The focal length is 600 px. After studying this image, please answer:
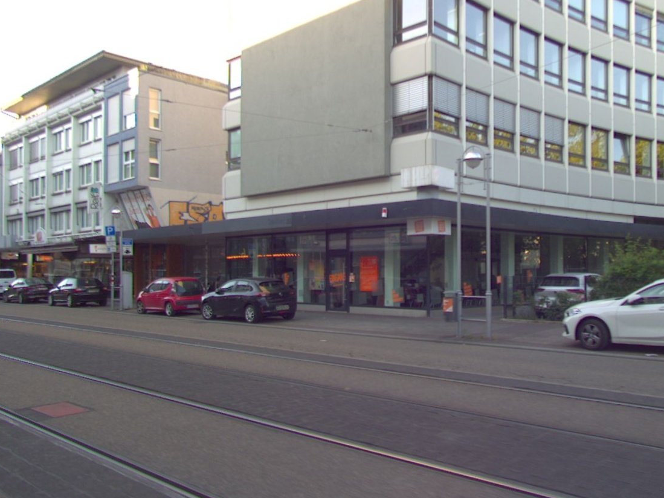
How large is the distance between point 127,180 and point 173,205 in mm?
2804

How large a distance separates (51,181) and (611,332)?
1659 inches

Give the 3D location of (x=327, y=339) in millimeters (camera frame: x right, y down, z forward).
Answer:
(-94, 2229, 15335)

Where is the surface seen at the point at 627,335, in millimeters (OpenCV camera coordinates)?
(5724, 1617, 11201)

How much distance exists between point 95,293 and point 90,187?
11.8 meters

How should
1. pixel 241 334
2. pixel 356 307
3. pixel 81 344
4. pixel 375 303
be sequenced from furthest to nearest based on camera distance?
pixel 375 303, pixel 356 307, pixel 241 334, pixel 81 344

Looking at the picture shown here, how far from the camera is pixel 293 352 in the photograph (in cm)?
1218

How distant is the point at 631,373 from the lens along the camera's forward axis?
903cm

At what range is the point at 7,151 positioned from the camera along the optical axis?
5128 centimetres

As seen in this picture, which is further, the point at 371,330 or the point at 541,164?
the point at 541,164

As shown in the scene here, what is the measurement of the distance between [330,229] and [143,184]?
16.3 meters

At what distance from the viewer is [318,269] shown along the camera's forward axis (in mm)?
24345

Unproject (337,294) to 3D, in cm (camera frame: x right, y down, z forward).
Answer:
(30, 206, 2785)

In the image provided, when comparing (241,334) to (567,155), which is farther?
(567,155)

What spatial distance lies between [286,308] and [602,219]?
1615cm

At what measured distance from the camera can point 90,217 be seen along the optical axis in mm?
37239

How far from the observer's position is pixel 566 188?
25.5 m

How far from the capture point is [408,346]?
13.4 metres

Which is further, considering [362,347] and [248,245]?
[248,245]

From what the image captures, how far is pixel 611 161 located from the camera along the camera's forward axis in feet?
90.0

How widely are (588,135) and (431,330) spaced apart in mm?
15157

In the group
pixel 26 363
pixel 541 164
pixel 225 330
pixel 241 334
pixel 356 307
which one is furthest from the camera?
pixel 541 164

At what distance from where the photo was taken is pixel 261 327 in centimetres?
1943
